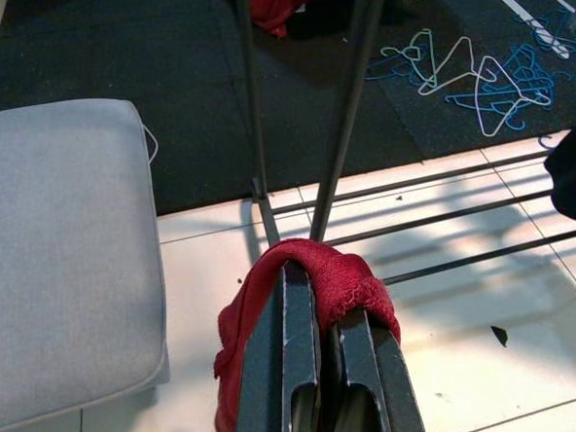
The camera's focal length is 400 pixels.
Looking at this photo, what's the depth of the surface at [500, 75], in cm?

136.0 centimeters

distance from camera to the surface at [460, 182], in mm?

1139 millimeters

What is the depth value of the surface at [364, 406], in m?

0.067 meters

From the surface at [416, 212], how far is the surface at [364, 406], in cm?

106.3 centimeters

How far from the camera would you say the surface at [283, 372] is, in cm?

6.6 centimeters

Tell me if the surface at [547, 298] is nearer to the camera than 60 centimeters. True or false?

false

